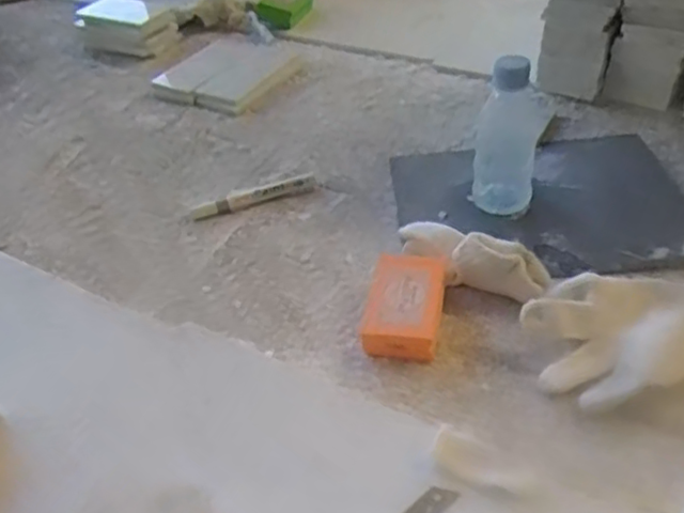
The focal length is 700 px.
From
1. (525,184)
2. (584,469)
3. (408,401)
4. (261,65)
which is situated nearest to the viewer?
(584,469)

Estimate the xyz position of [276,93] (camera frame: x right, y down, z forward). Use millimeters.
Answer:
(-90, -223, 959)

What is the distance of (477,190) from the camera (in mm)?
733

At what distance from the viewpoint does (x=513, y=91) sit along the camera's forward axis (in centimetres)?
65.0

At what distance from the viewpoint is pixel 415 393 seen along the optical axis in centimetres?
55.2

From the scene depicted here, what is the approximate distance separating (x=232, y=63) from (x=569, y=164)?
0.51m

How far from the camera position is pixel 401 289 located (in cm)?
59.7

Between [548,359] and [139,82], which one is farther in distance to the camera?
[139,82]

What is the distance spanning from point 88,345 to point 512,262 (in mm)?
375

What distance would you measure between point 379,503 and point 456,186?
381mm

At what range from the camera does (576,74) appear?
0.84 m

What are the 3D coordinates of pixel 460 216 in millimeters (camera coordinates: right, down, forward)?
(120, -41, 719)

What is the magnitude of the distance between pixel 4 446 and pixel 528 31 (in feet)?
2.87

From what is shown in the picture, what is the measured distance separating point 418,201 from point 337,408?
28.1cm

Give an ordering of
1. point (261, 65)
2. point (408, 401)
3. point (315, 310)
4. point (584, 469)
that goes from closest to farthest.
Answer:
point (584, 469) < point (408, 401) < point (315, 310) < point (261, 65)

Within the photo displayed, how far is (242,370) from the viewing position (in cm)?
58.1

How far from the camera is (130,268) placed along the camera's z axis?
70.2 cm

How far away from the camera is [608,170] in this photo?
0.77 m

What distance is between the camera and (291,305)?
2.121ft

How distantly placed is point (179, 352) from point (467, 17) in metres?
0.74

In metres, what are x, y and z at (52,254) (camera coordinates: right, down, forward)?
(-0.302, -0.002, 0.725)

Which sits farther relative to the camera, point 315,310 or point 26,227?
point 26,227

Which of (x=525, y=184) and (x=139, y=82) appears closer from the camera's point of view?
(x=525, y=184)
